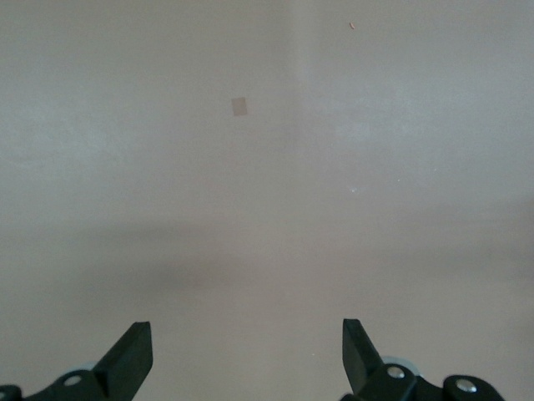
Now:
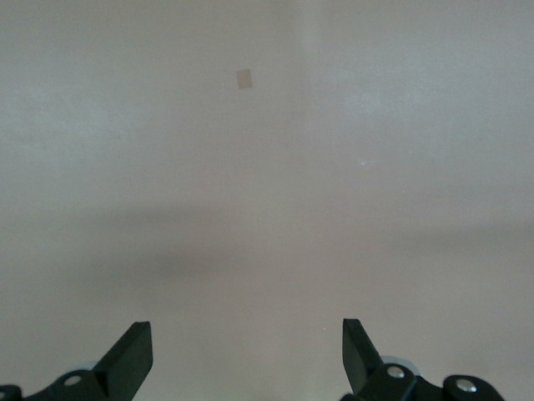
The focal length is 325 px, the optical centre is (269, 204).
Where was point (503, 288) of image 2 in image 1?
[491, 316]
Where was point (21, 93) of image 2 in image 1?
[22, 114]
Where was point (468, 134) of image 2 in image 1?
[454, 164]
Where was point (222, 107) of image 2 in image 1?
[217, 132]
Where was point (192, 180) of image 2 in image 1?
[185, 203]
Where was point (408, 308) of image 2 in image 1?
[397, 335]
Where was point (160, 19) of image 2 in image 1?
[160, 48]
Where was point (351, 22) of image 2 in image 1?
[342, 56]
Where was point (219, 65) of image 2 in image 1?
[216, 93]
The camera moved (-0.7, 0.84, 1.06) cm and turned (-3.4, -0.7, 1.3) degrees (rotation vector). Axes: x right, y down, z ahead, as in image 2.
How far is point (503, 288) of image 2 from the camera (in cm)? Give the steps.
In image 1: (491, 316)
Lens distortion: small
Corrected for the turn = (491, 316) rotated by (3.4, 0.7, -1.3) degrees = (495, 291)
Disparity in x = 495 - 503 = -8 px, too small to triangulate
Depth: about 59.7 cm
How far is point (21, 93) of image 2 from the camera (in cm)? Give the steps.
In image 1: (22, 114)
Lens distortion: small
Corrected for the turn = (22, 114) rotated by (3.4, 0.7, -1.3) degrees = (22, 99)
Disparity in y = 99 - 93 = 6 px, too small to triangulate
Depth: about 53.4 cm
